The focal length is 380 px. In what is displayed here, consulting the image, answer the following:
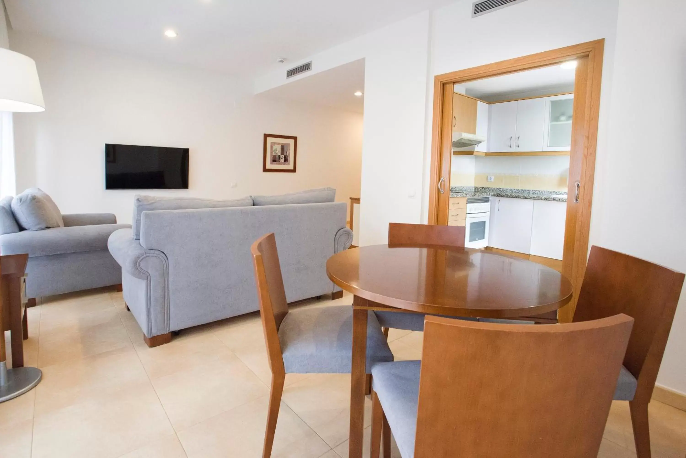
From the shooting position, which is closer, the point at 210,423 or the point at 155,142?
the point at 210,423

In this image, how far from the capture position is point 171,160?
5.34 m

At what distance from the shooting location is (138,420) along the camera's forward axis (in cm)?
170

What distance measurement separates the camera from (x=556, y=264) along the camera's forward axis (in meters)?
4.20

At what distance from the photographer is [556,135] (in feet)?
14.2

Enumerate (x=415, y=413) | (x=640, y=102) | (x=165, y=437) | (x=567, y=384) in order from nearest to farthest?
(x=567, y=384) < (x=415, y=413) < (x=165, y=437) < (x=640, y=102)

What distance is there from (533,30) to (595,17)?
405 mm

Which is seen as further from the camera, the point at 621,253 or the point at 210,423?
the point at 210,423

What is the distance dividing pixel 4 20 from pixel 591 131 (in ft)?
17.1

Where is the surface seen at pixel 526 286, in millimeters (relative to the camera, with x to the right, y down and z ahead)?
(614, 192, 1256)

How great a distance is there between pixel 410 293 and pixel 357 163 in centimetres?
667

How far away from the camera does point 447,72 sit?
3.29m

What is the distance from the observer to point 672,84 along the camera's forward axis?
70.8 inches

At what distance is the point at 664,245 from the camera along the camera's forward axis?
187cm

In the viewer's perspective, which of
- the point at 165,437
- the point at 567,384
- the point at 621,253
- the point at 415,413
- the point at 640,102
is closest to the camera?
the point at 567,384

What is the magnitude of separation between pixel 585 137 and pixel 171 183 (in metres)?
4.99

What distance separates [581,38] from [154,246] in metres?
3.08

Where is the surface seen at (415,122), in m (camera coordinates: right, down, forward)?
(0.68, -1.01, 3.56)

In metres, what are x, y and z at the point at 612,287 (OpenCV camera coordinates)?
(0.99, 0.21, 1.39)

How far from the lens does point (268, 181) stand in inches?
253

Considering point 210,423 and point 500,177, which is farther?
point 500,177

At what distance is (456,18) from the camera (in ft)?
10.6

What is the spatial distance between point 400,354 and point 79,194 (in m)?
4.51
